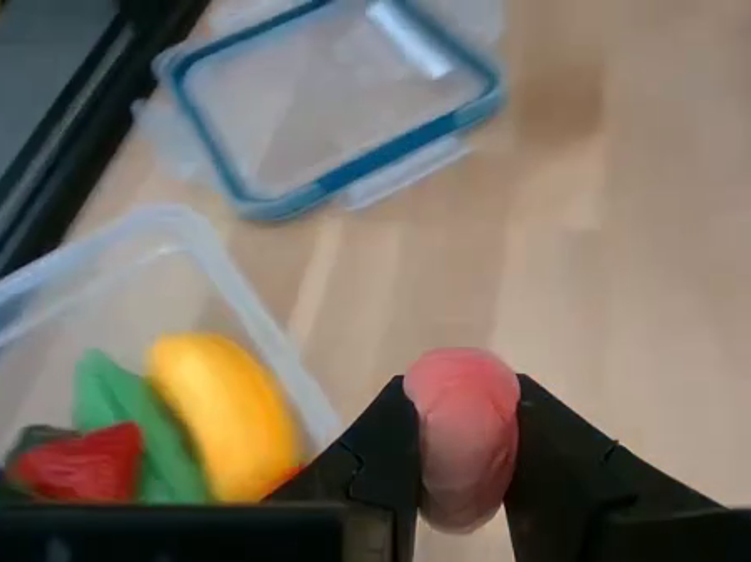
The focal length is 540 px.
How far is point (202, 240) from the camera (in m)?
0.19
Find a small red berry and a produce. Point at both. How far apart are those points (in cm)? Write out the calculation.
Small red berry: pixel (463, 431), depth: about 8.4 cm
Produce: pixel (229, 414), depth: about 19.1 cm
Difference across the image: about 7.5 cm
Depth difference = 19.1 - 8.4 = 10.7 cm
Distance = sqrt(difference across the image^2 + depth difference^2) = sqrt(7.5^2 + 10.7^2) = 13.1 cm
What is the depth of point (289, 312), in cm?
25.3
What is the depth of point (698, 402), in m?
0.21
